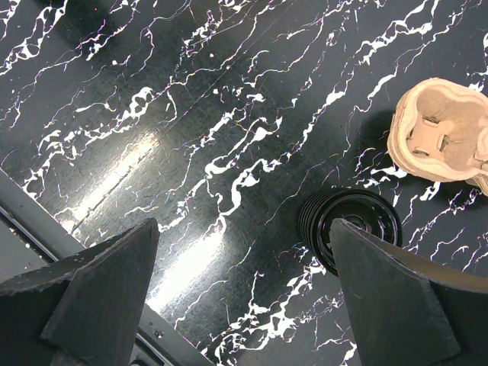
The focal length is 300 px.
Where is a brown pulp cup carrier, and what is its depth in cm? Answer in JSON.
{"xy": [438, 139], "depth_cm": 36.8}
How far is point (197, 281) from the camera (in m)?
0.37
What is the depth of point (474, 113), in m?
0.34
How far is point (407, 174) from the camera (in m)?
0.39
